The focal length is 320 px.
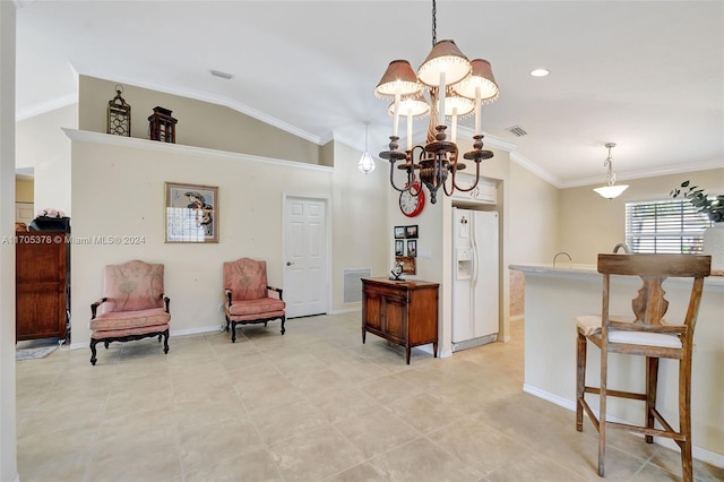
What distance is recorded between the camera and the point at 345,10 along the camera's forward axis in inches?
104

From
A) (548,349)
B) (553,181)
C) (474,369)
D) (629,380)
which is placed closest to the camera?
(629,380)

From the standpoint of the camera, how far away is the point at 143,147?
14.3 feet

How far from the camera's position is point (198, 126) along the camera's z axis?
4930mm

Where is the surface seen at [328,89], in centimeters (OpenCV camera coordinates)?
(-43, -195, 415)

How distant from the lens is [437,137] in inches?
65.9

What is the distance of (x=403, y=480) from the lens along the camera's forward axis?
1.76 m

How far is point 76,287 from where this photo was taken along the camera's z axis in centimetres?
398

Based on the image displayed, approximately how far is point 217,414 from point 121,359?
1.99 metres

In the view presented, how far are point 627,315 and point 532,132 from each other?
2835mm

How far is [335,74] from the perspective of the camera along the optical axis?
3.70 m

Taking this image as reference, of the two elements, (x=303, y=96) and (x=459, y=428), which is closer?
(x=459, y=428)

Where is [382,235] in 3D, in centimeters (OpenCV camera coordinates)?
(42, -10, 646)

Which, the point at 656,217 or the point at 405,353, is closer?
the point at 405,353

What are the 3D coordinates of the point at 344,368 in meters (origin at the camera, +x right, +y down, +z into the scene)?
(-0.18, 1.33, 3.36)

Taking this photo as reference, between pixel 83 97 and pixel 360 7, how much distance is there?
13.3 feet

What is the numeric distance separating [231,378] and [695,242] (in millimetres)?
6725

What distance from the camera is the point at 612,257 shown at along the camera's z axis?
180cm

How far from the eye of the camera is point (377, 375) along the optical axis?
3.19m

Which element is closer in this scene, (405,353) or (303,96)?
(405,353)

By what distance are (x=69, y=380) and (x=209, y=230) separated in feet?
7.65

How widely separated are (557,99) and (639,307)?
247 centimetres

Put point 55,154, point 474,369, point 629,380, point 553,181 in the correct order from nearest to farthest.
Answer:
point 629,380
point 474,369
point 55,154
point 553,181
